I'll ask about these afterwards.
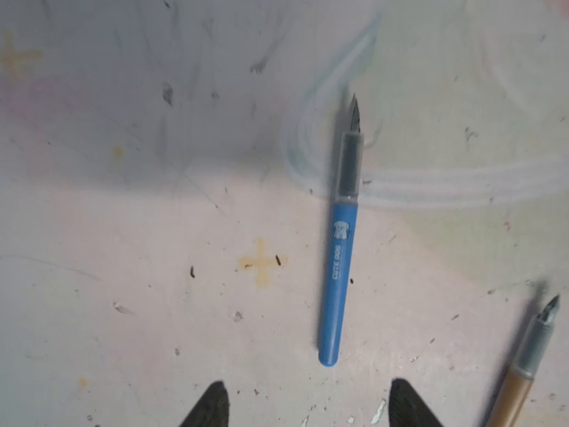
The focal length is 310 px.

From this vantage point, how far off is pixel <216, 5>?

About 137 mm.

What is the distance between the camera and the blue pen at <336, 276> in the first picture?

About 151 mm.

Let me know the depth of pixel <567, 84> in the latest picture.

About 139 mm.

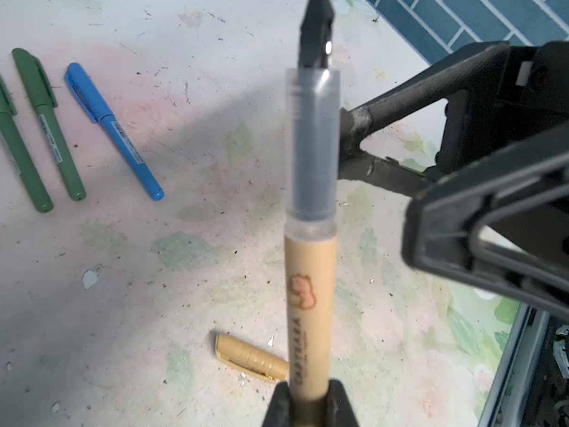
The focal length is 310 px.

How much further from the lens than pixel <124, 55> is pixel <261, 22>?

About 89 mm.

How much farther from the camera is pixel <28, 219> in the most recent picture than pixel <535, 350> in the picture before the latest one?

81 mm.

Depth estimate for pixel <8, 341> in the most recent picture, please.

About 208 mm.

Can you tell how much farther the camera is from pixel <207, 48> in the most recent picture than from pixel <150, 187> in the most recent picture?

About 95 mm.

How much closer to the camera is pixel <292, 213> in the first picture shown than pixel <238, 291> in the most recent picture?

107 mm.

